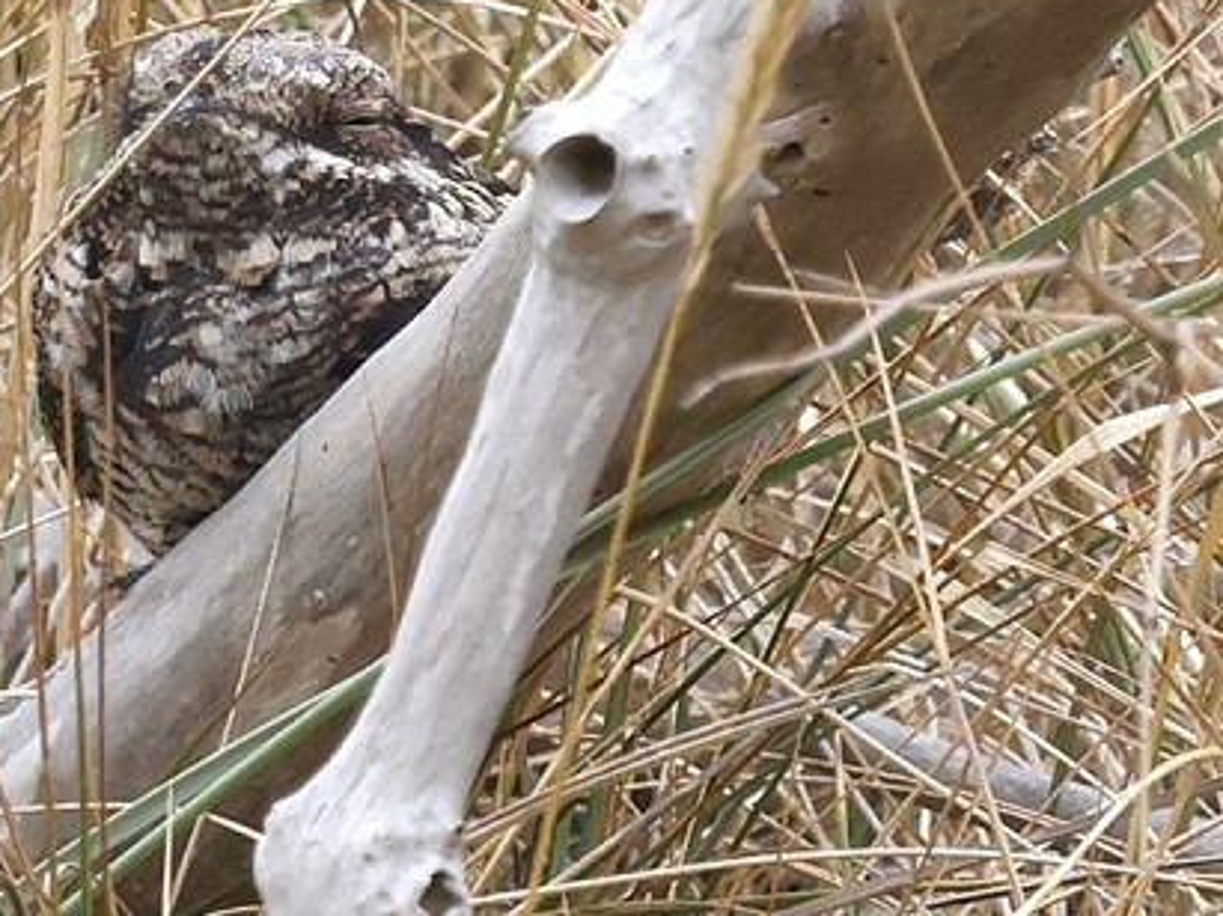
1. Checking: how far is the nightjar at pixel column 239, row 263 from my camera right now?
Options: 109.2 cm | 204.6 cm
109.2 cm
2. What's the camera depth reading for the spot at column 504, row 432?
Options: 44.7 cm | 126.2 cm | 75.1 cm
75.1 cm
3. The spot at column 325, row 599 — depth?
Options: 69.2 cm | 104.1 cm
104.1 cm
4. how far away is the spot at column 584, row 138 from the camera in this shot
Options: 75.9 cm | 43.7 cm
75.9 cm
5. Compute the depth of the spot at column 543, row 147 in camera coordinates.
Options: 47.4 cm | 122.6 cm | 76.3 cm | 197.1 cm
76.3 cm
